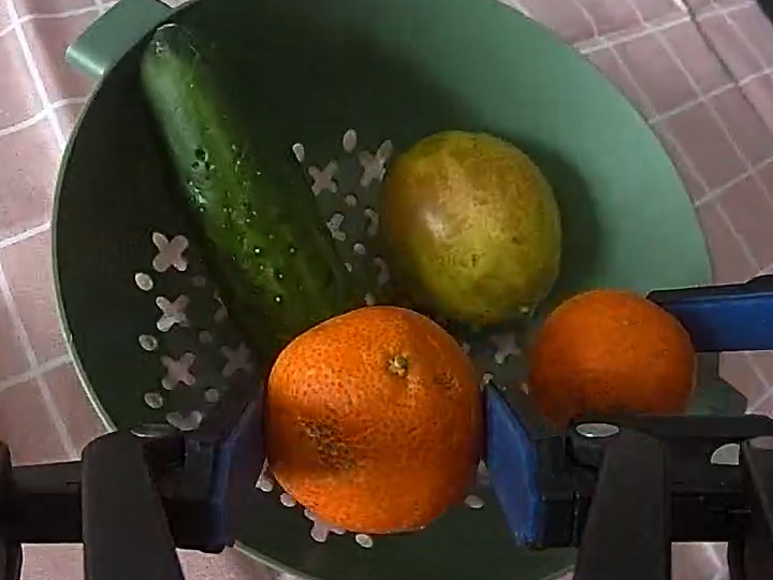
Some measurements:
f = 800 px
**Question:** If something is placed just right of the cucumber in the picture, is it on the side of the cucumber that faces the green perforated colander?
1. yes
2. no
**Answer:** 1

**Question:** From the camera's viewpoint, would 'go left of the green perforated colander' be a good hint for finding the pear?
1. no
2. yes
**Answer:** 2

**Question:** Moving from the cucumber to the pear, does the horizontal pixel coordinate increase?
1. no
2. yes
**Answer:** 2

